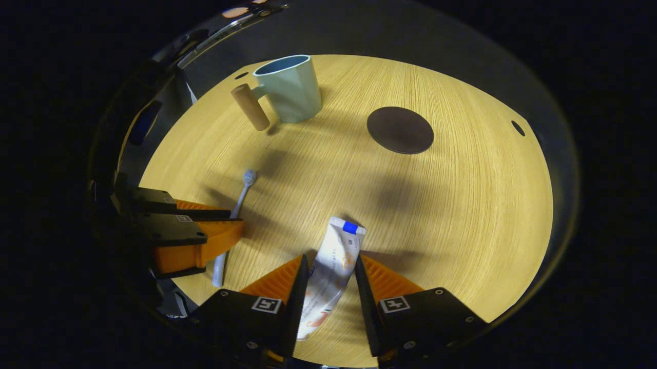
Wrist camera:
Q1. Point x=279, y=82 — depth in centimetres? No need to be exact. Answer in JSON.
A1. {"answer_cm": 15}

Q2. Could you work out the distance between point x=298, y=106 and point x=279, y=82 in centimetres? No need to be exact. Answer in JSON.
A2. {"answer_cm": 5}

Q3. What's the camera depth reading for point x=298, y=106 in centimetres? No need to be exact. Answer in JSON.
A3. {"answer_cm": 20}

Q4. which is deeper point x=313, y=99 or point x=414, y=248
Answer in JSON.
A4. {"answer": "point x=313, y=99"}

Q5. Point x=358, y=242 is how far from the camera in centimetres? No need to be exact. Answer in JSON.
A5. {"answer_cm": 14}

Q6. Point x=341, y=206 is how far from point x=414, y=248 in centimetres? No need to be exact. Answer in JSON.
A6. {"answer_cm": 10}

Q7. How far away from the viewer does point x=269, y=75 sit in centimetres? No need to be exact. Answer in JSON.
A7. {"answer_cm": 13}

